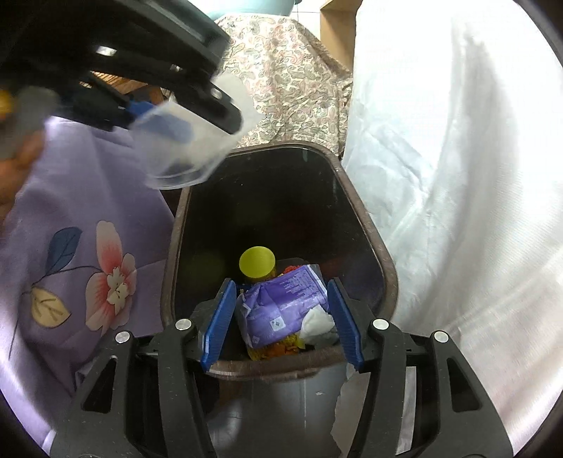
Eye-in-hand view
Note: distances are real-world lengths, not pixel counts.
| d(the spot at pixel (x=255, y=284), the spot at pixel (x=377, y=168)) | 0.29m |
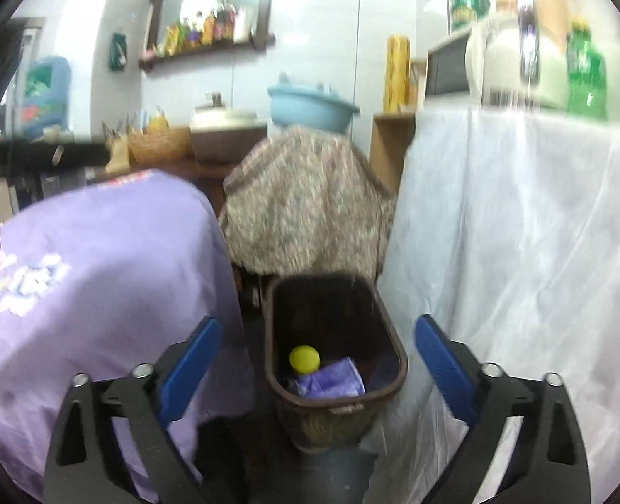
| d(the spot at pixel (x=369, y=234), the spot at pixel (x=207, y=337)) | 0.80m |
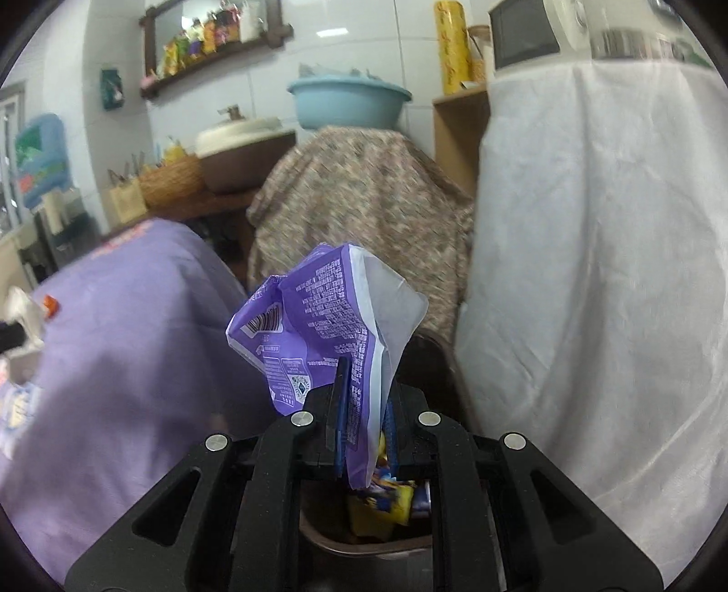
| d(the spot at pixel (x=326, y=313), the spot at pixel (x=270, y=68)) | 1.16m |
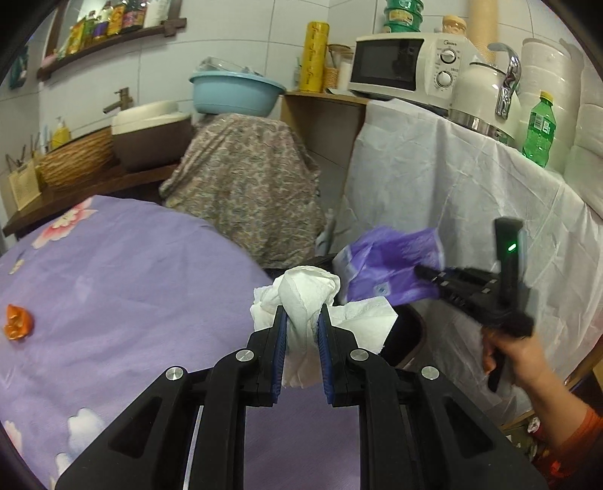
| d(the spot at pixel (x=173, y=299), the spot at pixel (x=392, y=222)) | 0.47m |
